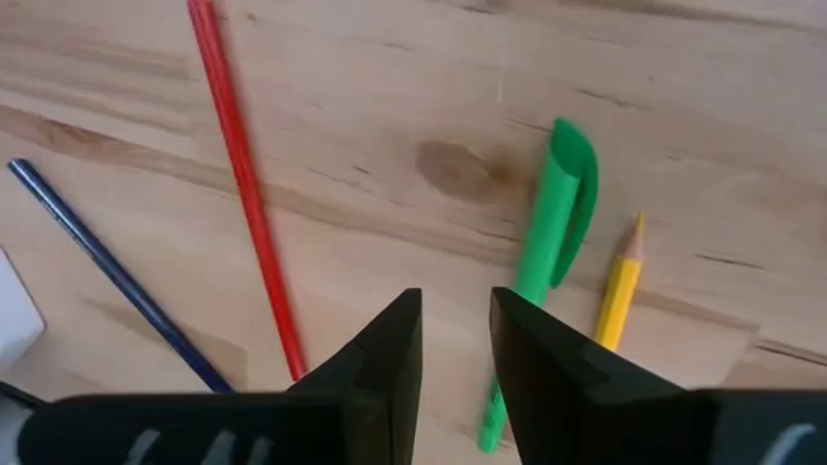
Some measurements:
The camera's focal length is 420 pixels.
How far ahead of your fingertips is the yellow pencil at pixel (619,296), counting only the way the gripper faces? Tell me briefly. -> 2.2 centimeters along the approach axis.
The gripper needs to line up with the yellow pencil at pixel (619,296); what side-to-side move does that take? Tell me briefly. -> Close to 5.2 centimeters right.
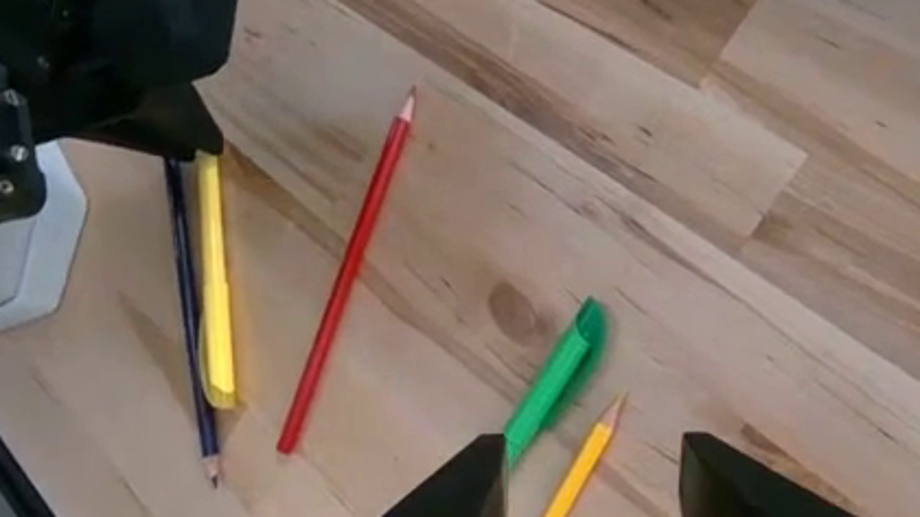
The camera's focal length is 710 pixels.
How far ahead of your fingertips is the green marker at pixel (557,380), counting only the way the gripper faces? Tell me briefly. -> 15.0 centimeters along the approach axis.
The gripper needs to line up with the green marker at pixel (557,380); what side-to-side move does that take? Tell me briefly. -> Close to 0.2 centimeters left.
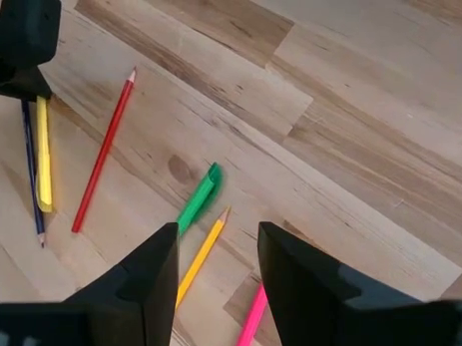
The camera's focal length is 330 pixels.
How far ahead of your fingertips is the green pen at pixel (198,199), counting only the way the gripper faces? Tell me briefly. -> 15.0 centimeters along the approach axis.
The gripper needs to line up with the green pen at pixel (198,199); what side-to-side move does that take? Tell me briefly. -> Close to 0.5 centimeters left.
